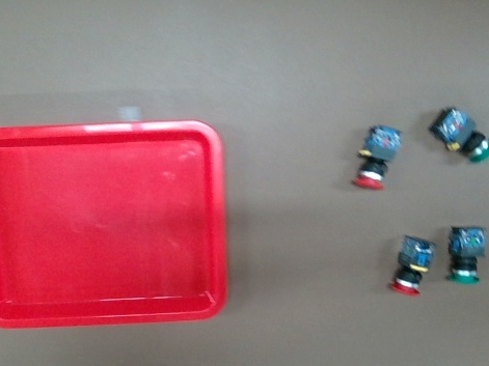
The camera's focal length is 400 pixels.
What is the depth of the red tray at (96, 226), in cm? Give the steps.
True size: about 26.1 cm
Edge pixels: (86, 124), (94, 323)
Size in pixels = sqrt((94 - 86)^2 + (323 - 124)^2) = 199 px
Depth = focal length * true size / size in pixels = 400 * 26.1 / 199 = 52.5 cm
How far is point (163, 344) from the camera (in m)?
0.58
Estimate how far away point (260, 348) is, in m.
0.59
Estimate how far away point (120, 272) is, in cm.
55.6
